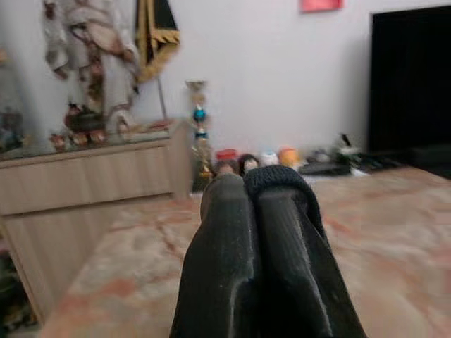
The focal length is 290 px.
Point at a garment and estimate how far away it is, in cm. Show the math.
Pixel: (88, 34)
Edge pixels: (50, 66), (138, 66)
Apparent span = 138 - 50 = 88 px
Physical span ~ 35.9 cm
Distance = focal length * physical span / apparent span = 290 * 35.9 / 88 = 118.3 cm
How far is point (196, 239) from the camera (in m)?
0.08
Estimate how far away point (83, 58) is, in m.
1.14
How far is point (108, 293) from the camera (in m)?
0.41
